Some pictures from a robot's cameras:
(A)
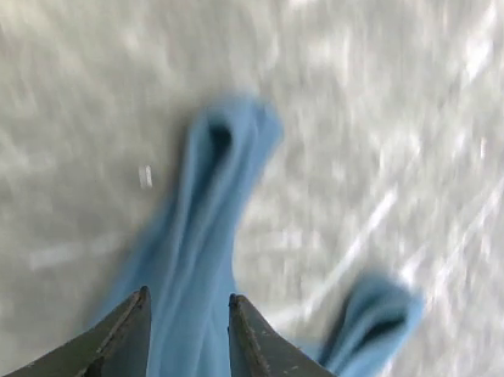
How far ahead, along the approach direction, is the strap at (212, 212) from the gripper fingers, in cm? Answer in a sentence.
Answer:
Counting only the direction the gripper points, the strap at (212, 212) is ahead of the jaw tips by 8.3 centimetres.
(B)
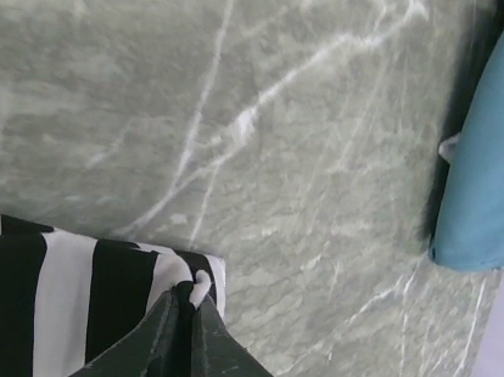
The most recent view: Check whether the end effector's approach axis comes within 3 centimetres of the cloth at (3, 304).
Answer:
No
